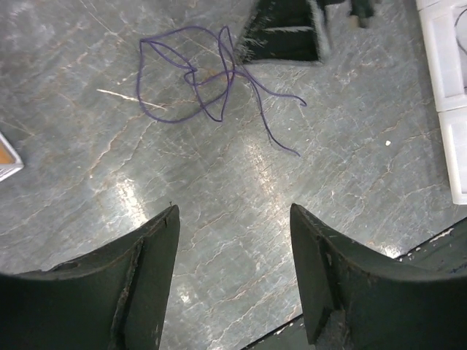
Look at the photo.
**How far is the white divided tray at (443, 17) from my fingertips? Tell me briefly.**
13.6 in.

